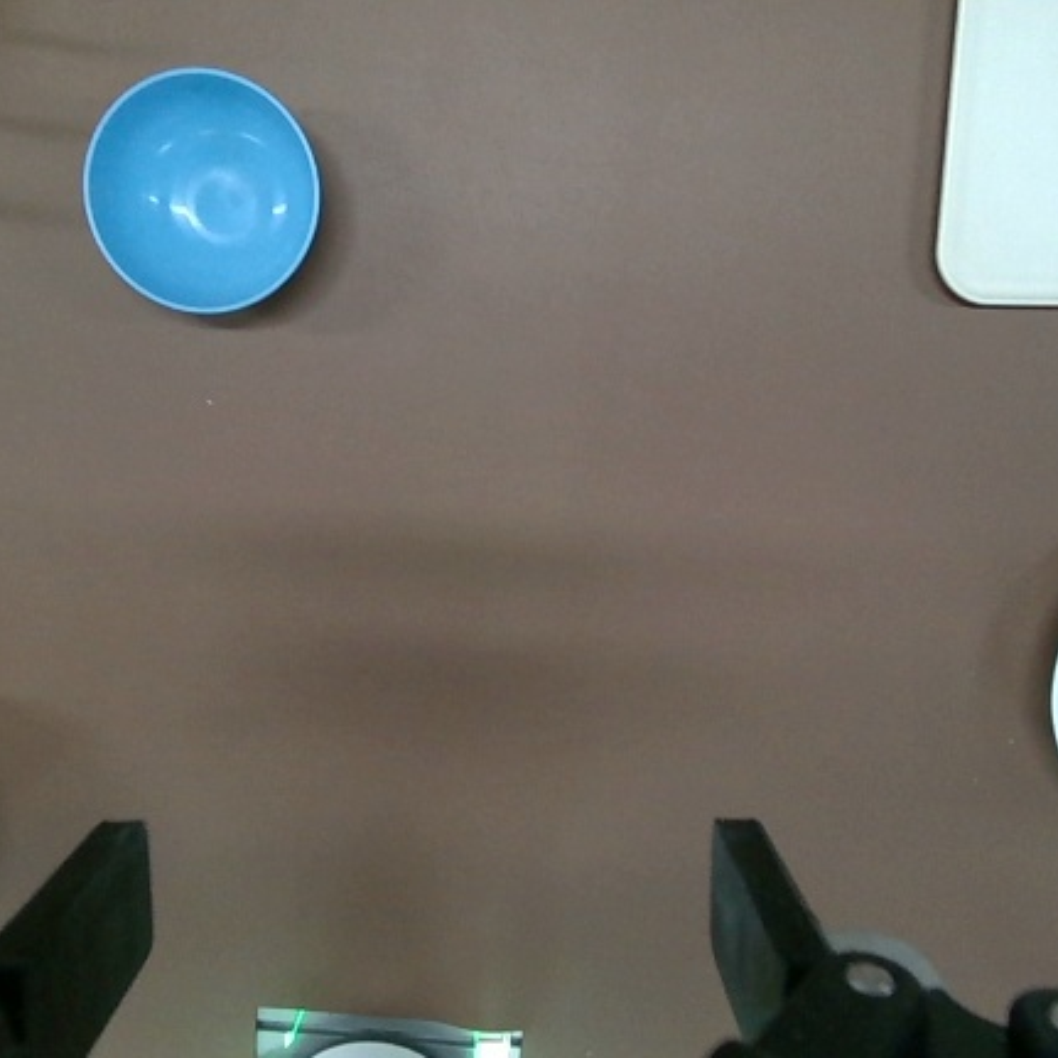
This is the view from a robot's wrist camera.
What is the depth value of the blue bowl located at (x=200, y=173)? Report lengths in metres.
Approximately 0.571 m.
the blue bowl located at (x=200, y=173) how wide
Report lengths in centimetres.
Approximately 13.1 cm.
